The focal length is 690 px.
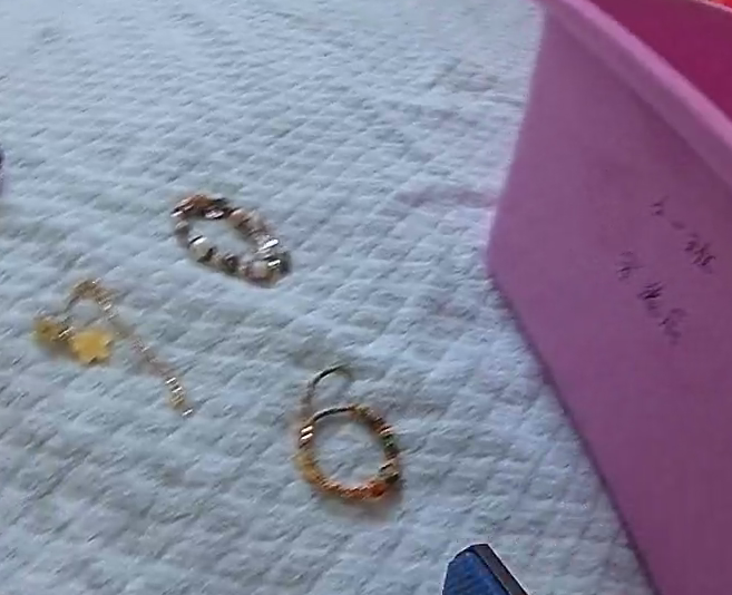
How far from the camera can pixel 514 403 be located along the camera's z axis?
1.168 ft

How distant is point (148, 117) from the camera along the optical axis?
1.542 ft

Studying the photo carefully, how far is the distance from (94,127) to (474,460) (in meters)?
0.341

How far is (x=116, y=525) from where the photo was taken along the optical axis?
0.259 m

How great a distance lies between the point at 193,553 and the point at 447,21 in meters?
0.637

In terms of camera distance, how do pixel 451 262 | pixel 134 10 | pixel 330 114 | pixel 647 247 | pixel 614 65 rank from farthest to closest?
pixel 134 10 → pixel 330 114 → pixel 451 262 → pixel 647 247 → pixel 614 65

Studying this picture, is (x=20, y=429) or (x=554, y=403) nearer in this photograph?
(x=20, y=429)

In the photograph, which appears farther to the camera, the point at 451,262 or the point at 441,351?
the point at 451,262

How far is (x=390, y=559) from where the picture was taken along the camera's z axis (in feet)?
0.919

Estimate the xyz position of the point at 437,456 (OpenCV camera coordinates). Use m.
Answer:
(0.036, 0.075, 0.323)

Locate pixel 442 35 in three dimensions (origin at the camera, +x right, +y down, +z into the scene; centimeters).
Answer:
(9.3, -27.3, 68.6)

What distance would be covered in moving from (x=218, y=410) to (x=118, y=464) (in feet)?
0.179

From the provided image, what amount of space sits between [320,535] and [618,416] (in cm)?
15.3

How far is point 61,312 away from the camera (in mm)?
328

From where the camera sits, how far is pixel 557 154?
1.092 feet

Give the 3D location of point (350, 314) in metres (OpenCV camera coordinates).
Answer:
(-0.008, 0.009, 0.376)

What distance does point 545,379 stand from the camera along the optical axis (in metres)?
0.376

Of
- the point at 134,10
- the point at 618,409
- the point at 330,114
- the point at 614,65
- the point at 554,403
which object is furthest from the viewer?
the point at 134,10

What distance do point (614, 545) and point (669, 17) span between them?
0.993 ft

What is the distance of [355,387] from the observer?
1.116ft

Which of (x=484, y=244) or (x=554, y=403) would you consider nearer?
(x=554, y=403)

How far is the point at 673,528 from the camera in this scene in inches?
11.00

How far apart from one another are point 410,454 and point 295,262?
0.450ft
